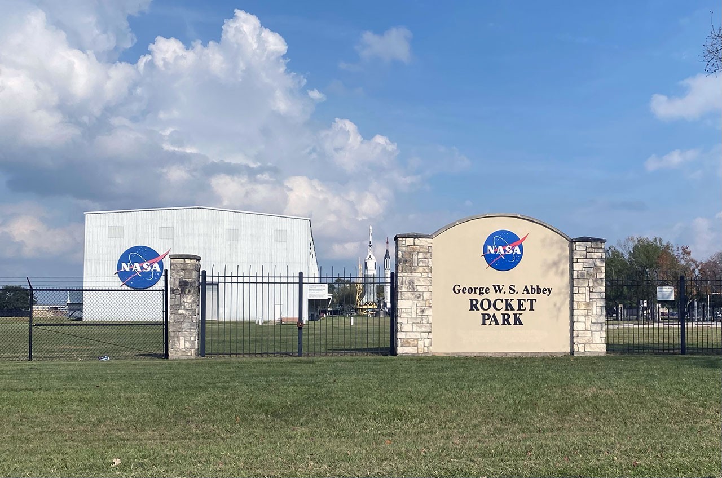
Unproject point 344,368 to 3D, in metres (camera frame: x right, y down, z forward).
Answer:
(-0.34, 2.62, 13.35)

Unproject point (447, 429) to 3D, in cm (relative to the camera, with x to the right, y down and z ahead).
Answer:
(109, 241, 834)

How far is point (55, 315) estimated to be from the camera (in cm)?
5194

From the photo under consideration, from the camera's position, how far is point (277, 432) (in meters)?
8.21

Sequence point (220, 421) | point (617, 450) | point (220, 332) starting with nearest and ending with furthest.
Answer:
point (617, 450) < point (220, 421) < point (220, 332)

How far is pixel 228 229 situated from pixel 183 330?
31.8 metres

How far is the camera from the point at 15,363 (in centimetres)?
1456

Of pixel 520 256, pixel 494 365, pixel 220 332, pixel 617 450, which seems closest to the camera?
pixel 617 450

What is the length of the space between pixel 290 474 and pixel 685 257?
62434 millimetres

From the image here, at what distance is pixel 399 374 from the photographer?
12273mm

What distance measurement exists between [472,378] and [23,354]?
1259 centimetres

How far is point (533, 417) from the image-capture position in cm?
898

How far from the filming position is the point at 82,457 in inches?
274

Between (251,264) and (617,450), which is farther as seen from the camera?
(251,264)

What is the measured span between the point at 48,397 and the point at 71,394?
33cm

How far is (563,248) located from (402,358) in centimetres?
496

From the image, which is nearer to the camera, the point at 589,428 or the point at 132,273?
the point at 589,428

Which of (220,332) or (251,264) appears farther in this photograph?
(251,264)

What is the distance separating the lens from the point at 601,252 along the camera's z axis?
16516 mm

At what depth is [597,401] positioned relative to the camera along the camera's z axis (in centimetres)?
976

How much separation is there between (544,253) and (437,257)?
2.73 meters

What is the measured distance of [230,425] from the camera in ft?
27.9

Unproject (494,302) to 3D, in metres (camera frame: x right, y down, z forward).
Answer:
(3.29, 1.56, 16.25)
